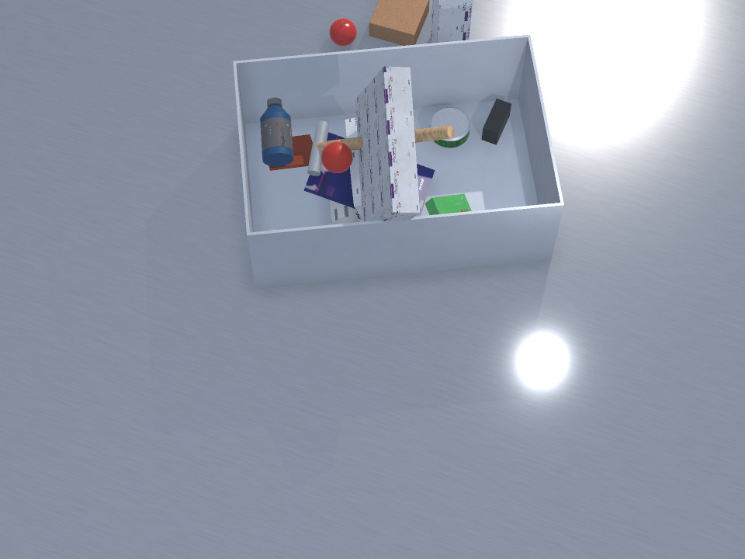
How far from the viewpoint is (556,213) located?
8.923 feet

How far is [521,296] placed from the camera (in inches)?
112.32

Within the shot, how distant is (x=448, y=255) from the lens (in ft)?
9.262

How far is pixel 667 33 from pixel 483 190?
583 millimetres

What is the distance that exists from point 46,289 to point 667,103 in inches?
53.56

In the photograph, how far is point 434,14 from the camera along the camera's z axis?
9.918 ft

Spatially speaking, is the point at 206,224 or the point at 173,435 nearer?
the point at 173,435

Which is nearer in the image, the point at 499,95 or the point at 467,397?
the point at 467,397

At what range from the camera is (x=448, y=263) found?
2.855 m

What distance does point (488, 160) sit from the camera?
2.996m

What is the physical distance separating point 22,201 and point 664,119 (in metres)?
1.363

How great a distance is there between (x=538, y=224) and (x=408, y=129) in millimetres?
322

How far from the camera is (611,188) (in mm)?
2968

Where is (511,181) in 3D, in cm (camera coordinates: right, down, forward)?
(29.0, -20.4, 297.2)

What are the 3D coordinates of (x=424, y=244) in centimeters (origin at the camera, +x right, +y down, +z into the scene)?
(10.0, -6.7, 277.5)

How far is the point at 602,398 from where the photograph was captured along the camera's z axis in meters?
2.752
